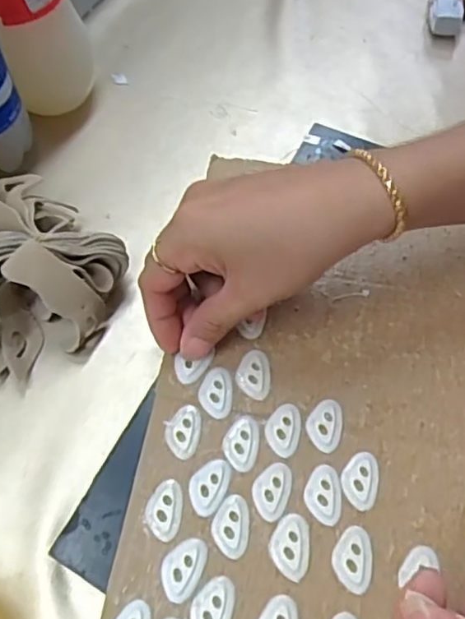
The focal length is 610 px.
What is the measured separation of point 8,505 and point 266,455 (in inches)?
5.35

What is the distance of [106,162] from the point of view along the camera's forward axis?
1.385 feet

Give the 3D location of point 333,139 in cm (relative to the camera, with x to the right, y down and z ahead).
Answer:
(6.7, -11.3, 39.5)

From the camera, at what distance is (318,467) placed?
30.3 centimetres

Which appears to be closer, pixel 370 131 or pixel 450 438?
pixel 450 438

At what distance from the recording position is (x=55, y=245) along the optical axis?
0.334 m

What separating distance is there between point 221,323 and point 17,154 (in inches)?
8.73

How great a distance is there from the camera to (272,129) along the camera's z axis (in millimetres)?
430

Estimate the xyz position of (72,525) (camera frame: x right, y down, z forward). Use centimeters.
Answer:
(-7.5, 10.0, 29.4)

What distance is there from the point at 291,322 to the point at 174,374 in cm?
6.9

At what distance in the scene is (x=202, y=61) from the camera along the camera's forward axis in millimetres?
464

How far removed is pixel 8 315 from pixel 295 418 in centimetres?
17.6

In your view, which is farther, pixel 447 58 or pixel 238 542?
pixel 447 58

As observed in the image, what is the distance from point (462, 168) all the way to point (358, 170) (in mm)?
45

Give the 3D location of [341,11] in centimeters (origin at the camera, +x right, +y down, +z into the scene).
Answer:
(9.2, -25.2, 49.4)

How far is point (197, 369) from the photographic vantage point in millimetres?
324

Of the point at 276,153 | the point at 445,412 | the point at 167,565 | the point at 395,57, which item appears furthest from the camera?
the point at 395,57

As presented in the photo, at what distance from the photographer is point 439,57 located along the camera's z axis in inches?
18.41

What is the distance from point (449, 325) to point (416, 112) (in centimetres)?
18.6

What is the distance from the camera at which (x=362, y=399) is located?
0.319 meters

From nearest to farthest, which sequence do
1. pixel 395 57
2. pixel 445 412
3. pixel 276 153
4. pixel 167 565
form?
pixel 167 565 < pixel 445 412 < pixel 276 153 < pixel 395 57

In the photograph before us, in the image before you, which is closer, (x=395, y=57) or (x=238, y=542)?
(x=238, y=542)

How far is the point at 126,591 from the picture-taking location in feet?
0.924
